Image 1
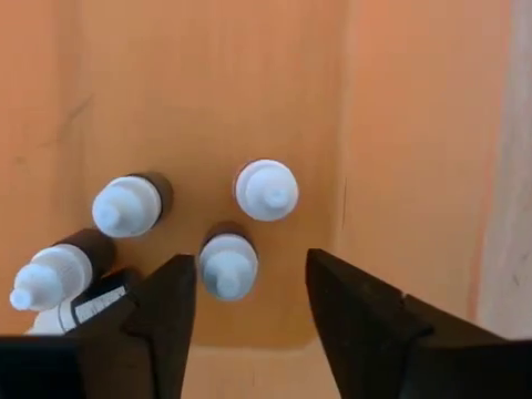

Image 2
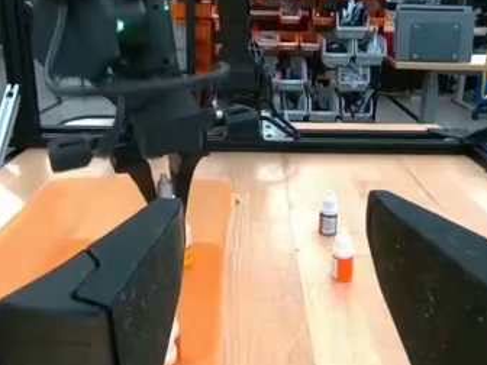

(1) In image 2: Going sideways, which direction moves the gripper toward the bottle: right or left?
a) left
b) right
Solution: b
